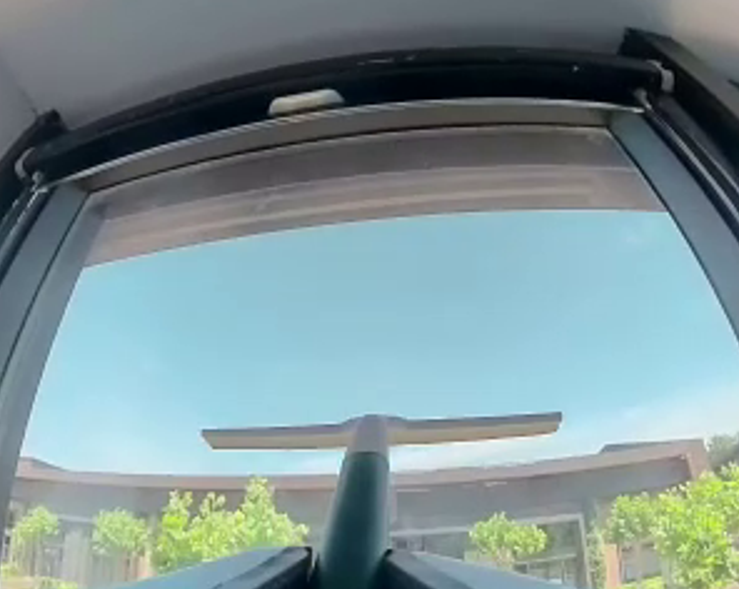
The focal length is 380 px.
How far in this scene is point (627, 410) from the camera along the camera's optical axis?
0.27 meters

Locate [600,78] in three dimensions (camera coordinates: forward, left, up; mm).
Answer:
(380, -260, 253)

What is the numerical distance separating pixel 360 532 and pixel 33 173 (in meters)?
0.61

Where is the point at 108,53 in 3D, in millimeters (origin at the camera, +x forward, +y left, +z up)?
(445, 364, 366)

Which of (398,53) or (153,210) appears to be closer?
(398,53)

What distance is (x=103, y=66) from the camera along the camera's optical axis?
457 millimetres

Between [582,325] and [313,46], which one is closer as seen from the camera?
[582,325]

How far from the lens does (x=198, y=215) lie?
0.48 meters

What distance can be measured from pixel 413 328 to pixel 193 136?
329 millimetres

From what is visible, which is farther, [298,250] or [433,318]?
[298,250]

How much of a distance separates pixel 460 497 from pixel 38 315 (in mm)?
536

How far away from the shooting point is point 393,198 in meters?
0.45

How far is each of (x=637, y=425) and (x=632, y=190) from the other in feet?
0.94

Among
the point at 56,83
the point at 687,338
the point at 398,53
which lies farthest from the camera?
the point at 56,83

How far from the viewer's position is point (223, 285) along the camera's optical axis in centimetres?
40.9

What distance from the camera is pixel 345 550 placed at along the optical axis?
0.299ft

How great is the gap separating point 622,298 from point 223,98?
18.21 inches

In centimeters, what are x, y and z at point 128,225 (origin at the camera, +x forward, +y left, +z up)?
(48.5, 33.9, 10.8)

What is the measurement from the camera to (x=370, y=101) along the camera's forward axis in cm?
39.6

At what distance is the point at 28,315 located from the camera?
0.38m

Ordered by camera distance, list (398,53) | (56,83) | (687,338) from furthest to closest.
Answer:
(56,83) > (398,53) > (687,338)

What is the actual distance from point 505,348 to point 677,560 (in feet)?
0.73

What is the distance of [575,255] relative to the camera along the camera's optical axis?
36.6cm
